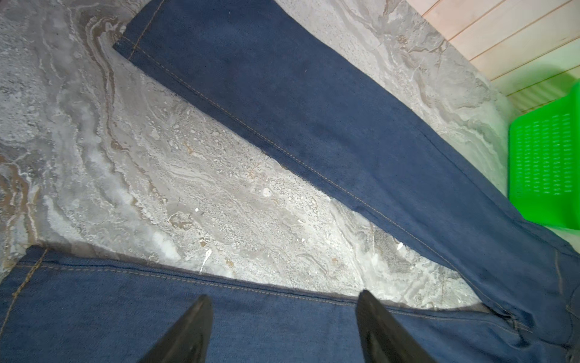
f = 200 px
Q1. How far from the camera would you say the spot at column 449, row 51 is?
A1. 376 mm from the camera.

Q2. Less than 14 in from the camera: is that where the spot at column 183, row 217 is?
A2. yes

